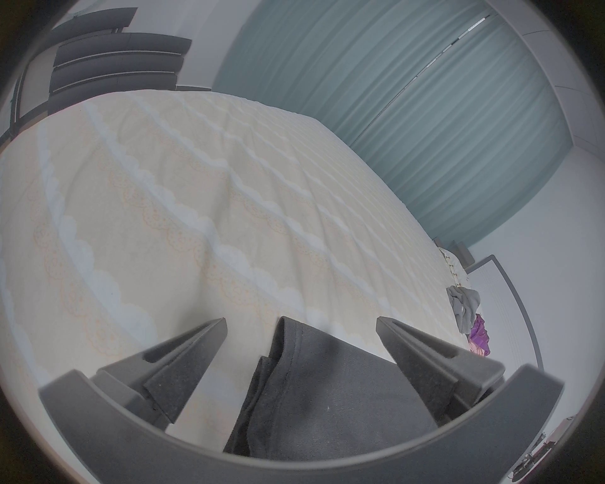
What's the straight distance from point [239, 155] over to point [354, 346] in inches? 10.1 inches
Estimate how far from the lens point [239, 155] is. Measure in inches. 7.7 inches
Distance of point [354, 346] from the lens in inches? 4.9 inches
